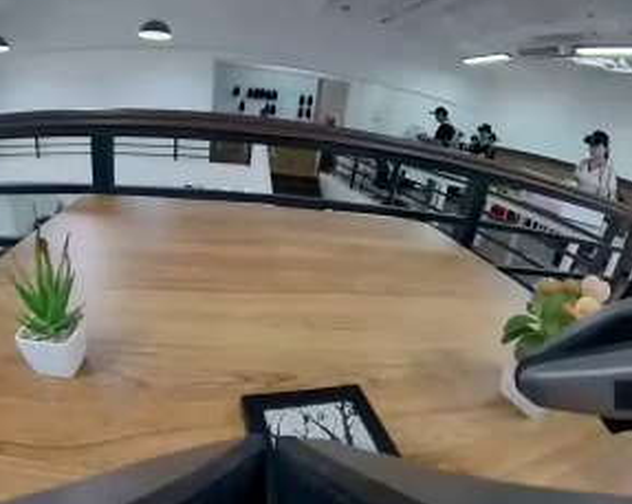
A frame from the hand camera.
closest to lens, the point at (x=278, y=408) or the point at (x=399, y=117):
point at (x=278, y=408)
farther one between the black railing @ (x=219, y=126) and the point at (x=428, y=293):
black railing @ (x=219, y=126)
